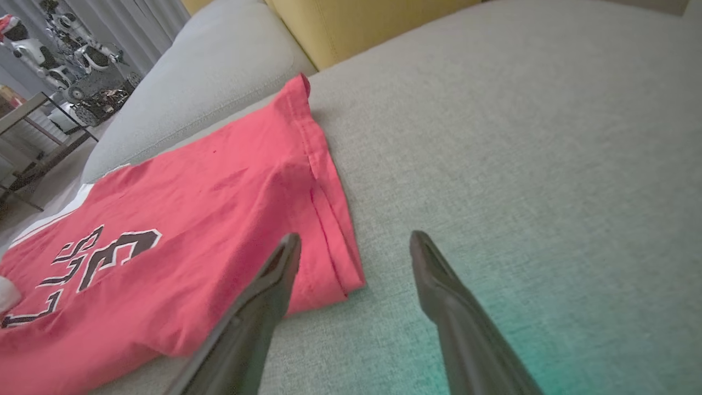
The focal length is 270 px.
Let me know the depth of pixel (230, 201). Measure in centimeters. 18.4 centimeters.
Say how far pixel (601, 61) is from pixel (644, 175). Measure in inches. It comes to 4.4 inches.
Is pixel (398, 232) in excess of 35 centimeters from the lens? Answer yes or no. No.
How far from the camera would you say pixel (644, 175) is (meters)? Looks like 0.124 meters.
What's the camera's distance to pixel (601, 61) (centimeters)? Estimated at 17.9 centimeters.
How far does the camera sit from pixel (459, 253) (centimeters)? Looks like 12.9 centimeters.
